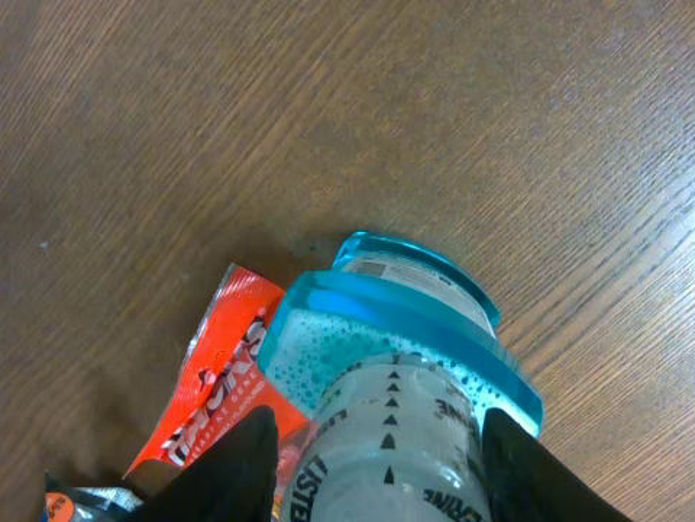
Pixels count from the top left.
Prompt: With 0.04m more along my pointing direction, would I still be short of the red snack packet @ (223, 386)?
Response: Yes

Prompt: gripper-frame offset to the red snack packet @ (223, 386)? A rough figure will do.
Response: 0.07m left, then 0.08m down, then 0.11m forward

